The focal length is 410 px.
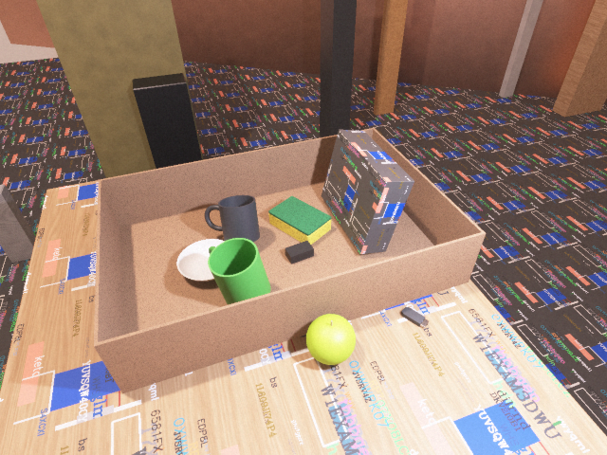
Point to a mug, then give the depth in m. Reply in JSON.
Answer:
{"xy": [236, 217], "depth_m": 0.765}

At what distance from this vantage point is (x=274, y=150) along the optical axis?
0.900m

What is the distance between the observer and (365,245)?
0.777 m

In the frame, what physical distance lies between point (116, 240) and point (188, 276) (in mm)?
181

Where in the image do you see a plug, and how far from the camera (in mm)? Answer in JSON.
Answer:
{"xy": [414, 317], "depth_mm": 682}

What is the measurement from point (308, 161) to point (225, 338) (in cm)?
48.3

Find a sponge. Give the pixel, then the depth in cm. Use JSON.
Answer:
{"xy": [300, 220], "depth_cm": 83.5}

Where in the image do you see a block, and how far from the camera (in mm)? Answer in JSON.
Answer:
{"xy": [299, 252], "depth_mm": 787}

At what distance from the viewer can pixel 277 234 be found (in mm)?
856

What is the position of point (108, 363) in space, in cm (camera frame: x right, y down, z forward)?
(-25.9, 18.1, 55.3)

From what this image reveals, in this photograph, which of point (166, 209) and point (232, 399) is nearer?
point (232, 399)

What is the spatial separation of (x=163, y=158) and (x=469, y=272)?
5.620 ft

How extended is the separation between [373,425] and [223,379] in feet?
0.740

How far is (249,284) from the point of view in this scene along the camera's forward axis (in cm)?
66.1

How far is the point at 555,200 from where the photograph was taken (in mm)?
2350

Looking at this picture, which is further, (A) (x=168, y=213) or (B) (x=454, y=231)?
(A) (x=168, y=213)

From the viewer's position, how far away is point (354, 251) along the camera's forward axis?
81.3 cm

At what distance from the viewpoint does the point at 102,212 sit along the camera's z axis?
75.4 centimetres

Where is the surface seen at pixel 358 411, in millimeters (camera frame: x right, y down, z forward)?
(76, 257, 574)

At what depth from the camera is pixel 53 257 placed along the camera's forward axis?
82.1cm

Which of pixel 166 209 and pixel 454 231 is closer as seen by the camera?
pixel 454 231
